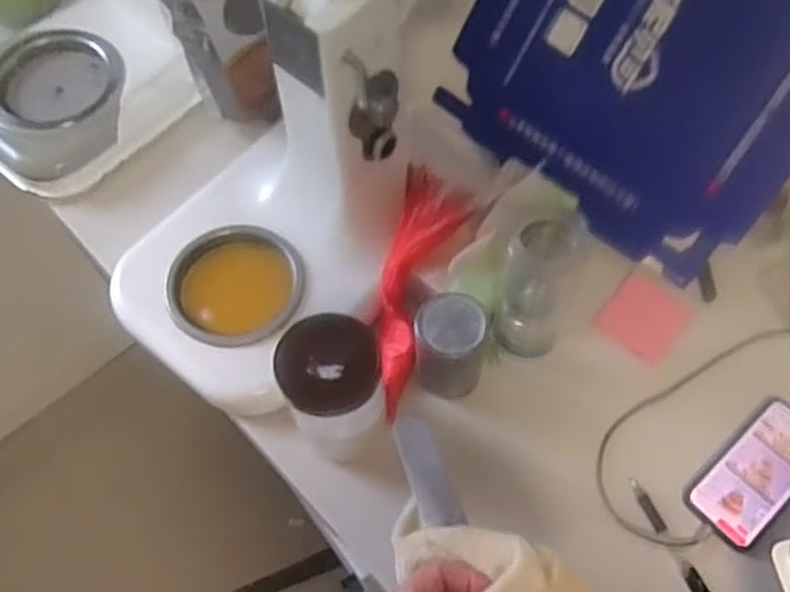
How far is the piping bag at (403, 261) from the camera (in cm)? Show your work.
Opposite edges: (447, 190), (387, 418)
True span: about 22.6 cm
Span in pixels = sqrt((447 - 387)^2 + (418 - 190)^2) = 236 px
Focal length: about 750 px
Distance = focal length * true span / span in pixels = 750 * 22.6 / 236 = 71.8 cm
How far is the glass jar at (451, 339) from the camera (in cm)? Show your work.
Opposite edges: (451, 292), (451, 400)
True span: about 9.9 cm
Span in pixels = 400 - 292 = 108 px
Distance = focal length * true span / span in pixels = 750 * 9.9 / 108 = 68.8 cm
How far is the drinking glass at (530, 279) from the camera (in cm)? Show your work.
Opposite edges: (550, 217), (519, 357)
True span: about 13.2 cm
Span in pixels = sqrt((550 - 519)^2 + (357 - 217)^2) = 143 px
Distance = focal length * true span / span in pixels = 750 * 13.2 / 143 = 69.2 cm
